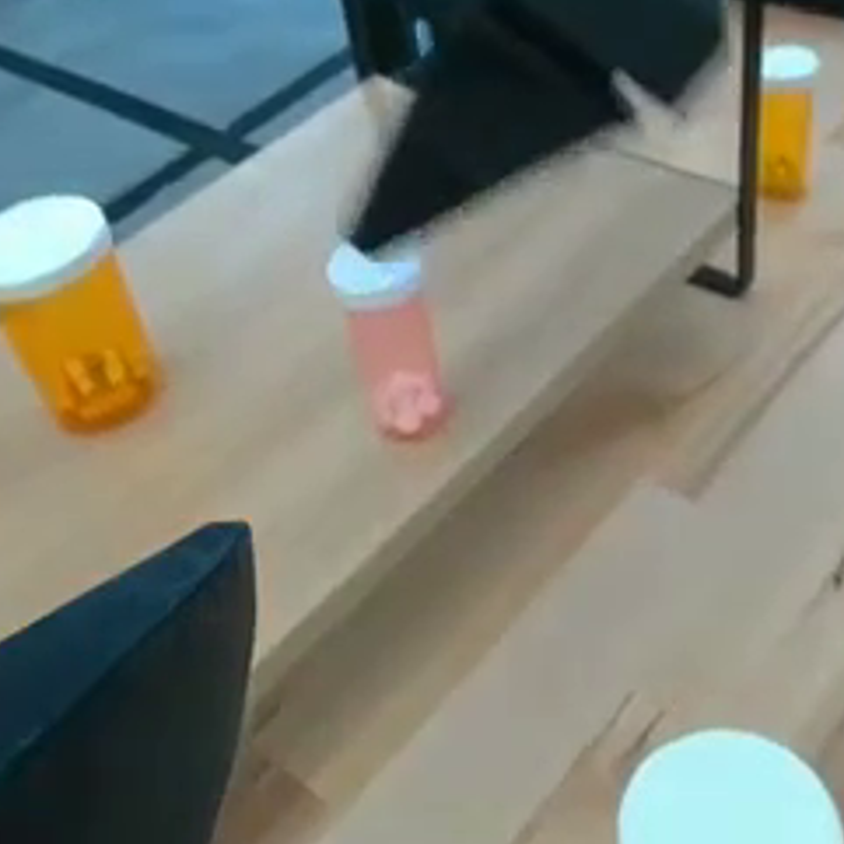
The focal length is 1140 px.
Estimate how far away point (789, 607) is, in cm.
34.2
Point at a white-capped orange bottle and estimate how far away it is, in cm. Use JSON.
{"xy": [733, 831], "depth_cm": 22.9}
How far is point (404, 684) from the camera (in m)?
0.342
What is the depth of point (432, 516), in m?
0.337
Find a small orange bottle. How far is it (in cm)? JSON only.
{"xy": [40, 267], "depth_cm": 33.3}
